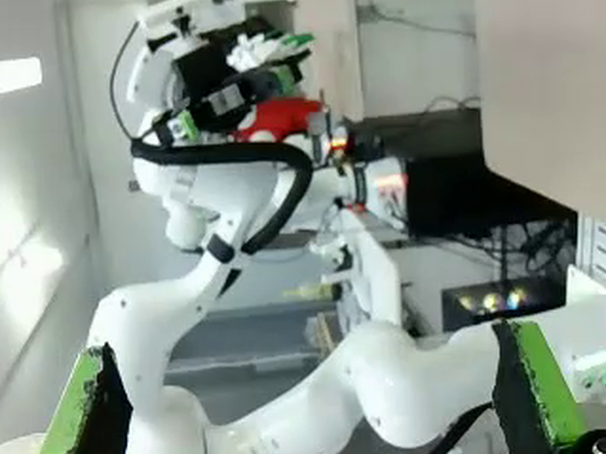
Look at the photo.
(1) what is distance between the point at <116, 263> and the point at <270, 323>
[A] 1.29 m [B] 0.73 m
Solution: [A]
(2) Work out how much farther the point at <270, 323> lies from the camera than the point at <101, 373> does.
[A] 9.65 m [B] 4.48 m [C] 6.58 m [D] 3.05 m
Solution: [B]
(3) camera to the point at <116, 263> distance pls
[A] 9.71 m [B] 18.82 m [C] 5.01 m
Solution: [C]
